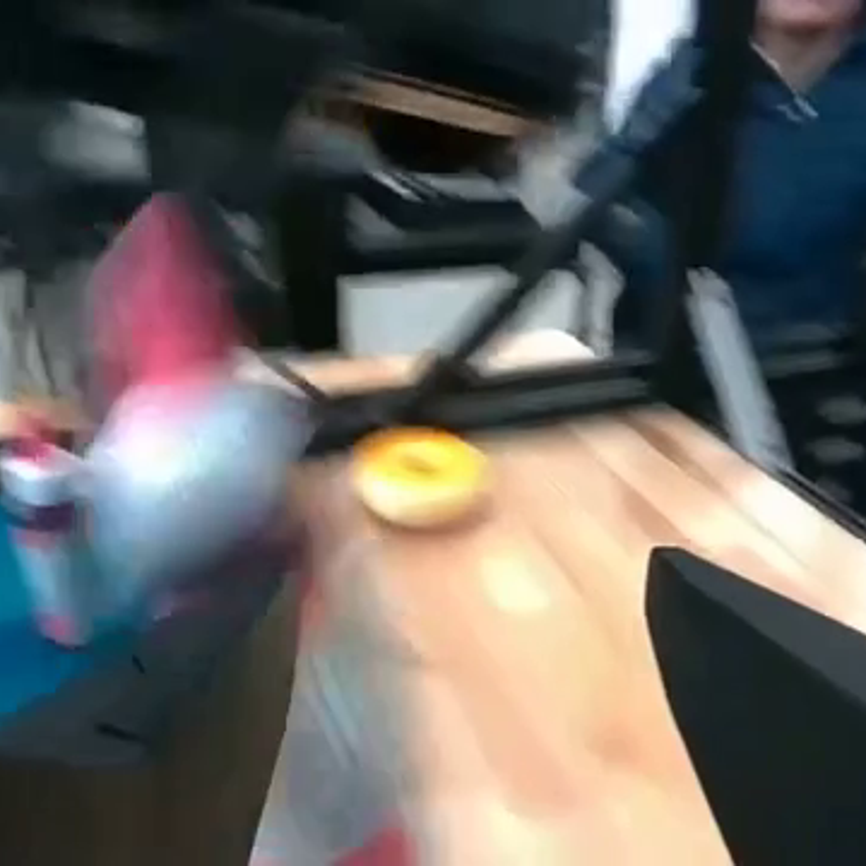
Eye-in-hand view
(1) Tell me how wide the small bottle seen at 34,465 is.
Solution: A gripper closing on the small bottle seen at 34,465 needs an opening of about 0.028 meters.
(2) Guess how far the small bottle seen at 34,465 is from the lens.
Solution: From the viewpoint of this photo, the small bottle seen at 34,465 is 0.346 meters away.
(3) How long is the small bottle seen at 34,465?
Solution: Measured end to end, the small bottle seen at 34,465 is approximately 0.106 meters.
